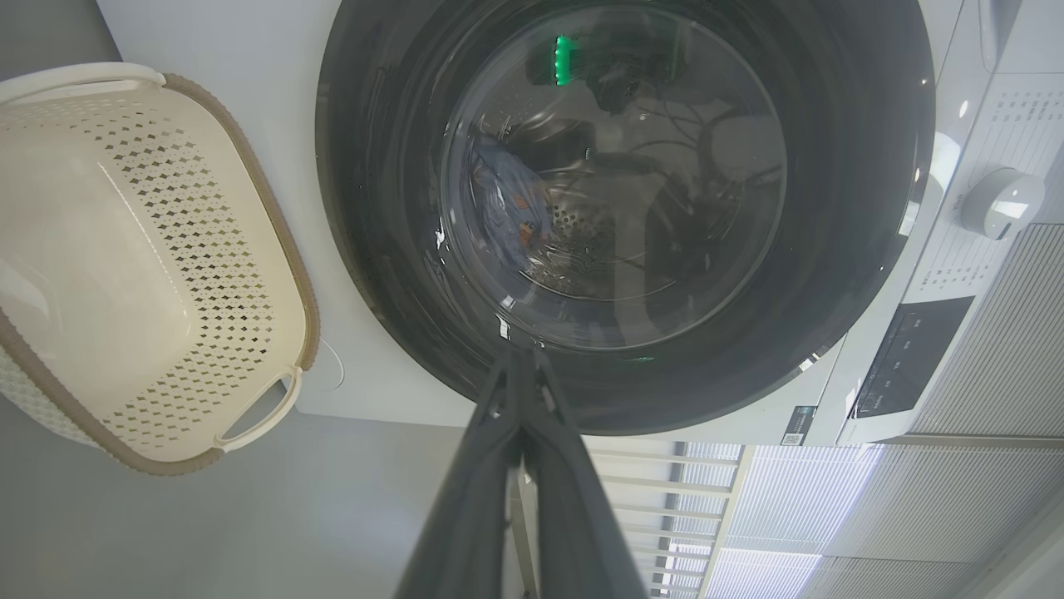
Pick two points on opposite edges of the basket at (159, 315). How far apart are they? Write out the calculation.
Real size ≈ 29.8 cm
Edge pixels: (159, 74), (159, 473)
Size in pixels = 473 - 74 = 399 px
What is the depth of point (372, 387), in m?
0.501
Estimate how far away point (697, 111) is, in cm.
32.0
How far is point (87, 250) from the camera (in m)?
0.351
